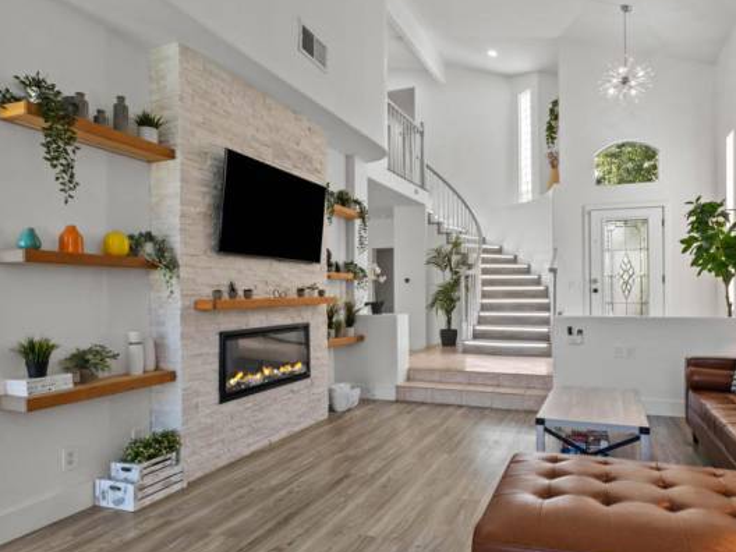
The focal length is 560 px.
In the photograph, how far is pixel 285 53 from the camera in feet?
14.7

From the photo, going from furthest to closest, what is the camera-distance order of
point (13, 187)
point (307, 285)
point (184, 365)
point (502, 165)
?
1. point (502, 165)
2. point (307, 285)
3. point (184, 365)
4. point (13, 187)

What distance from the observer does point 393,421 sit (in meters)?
5.36

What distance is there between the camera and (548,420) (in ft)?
11.3

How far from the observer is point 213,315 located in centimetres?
415

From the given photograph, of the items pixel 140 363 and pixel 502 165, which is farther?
pixel 502 165

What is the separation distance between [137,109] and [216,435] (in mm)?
2293

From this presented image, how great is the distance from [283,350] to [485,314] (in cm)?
448

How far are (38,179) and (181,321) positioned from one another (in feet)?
3.82

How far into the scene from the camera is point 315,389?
17.7 feet

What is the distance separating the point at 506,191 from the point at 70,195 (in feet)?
27.8

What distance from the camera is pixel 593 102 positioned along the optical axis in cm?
801

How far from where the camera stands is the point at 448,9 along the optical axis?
8.05m

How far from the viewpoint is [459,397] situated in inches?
238

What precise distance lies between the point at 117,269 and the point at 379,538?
230cm

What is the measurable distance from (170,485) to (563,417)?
2509 mm

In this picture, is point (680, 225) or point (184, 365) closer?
point (184, 365)

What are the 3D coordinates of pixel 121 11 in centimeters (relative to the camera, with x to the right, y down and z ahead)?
(-144, -156, 347)

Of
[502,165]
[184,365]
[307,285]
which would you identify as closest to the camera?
[184,365]

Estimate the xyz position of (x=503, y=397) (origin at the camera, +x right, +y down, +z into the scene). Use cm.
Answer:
(144, 128, 580)

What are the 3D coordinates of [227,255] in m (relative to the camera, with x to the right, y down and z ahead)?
(-1.03, -0.15, 4.29)

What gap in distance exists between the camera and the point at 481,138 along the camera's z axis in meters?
10.7

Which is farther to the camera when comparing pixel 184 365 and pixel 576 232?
pixel 576 232
